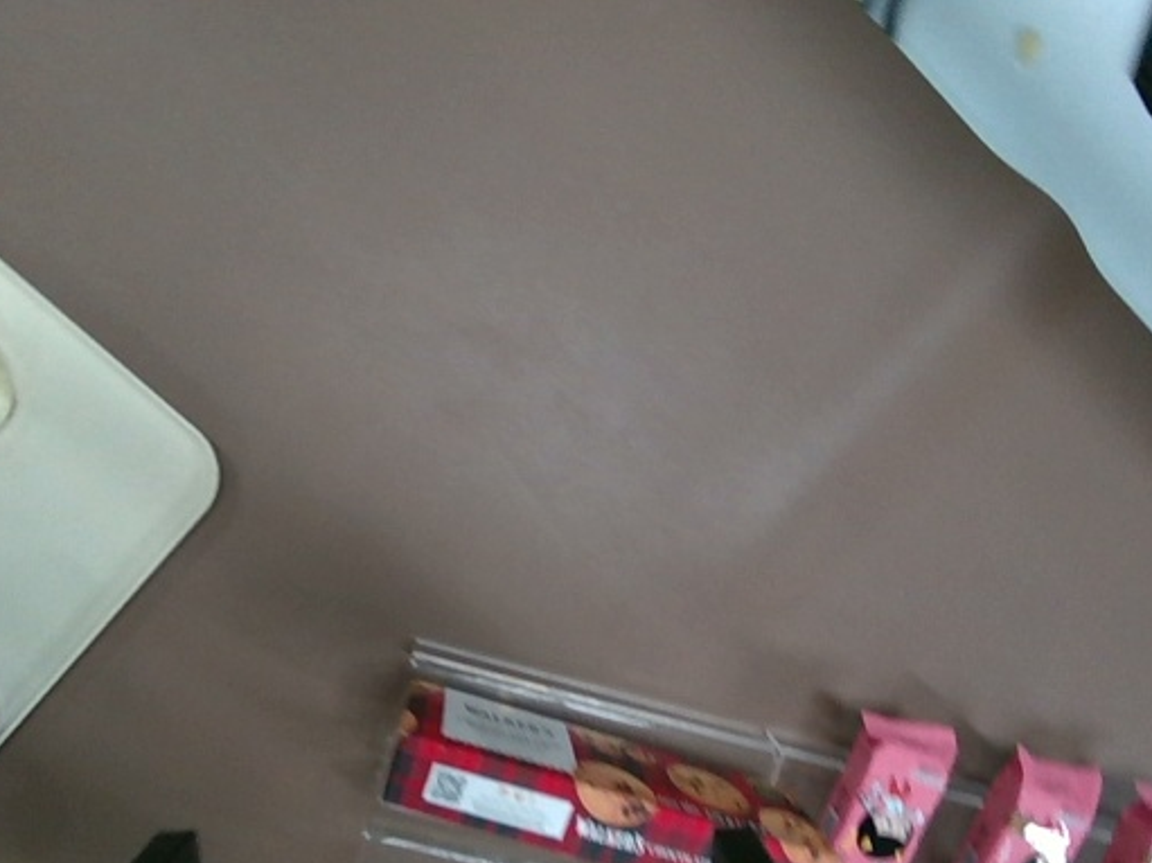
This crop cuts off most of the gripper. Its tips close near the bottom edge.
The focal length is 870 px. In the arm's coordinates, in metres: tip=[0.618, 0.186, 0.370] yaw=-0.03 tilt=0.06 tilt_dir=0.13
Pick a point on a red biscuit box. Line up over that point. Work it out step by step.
Red biscuit box: pixel (600, 787)
Where the gripper would land: (471, 554)
Offset right in the image ≈ 0.063 m
Offset up in the image ≈ -0.104 m
Image right, in the arm's axes = (cos(yaw), sin(yaw)) = (cos(-0.03), sin(-0.03)) = (1.000, -0.030)
Image up, in the arm's axes = (-sin(yaw), cos(yaw)) = (0.030, 1.000)
Move = offset right × image right + offset up × image up = 0.063 × (1.000, -0.030) + (-0.104) × (0.030, 1.000) = (0.060, -0.106) m
Target = tip + move = (0.618, 0.186) + (0.060, -0.106) = (0.678, 0.080) m
Length of the move = √(0.060² + (-0.106)²) = 0.122 m
Lined up to begin with (within 0.02 m)? 0.122 ≥ 0.02, so no
